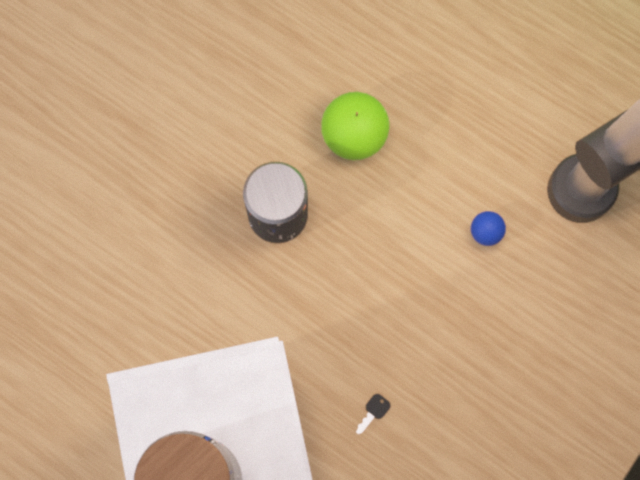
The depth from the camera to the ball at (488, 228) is 1.32 m.
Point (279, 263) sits 1.35 m from the camera.
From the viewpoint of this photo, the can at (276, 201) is 1.25 m away.
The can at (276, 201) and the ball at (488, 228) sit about 0.26 m from each other.
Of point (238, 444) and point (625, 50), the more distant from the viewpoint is point (625, 50).
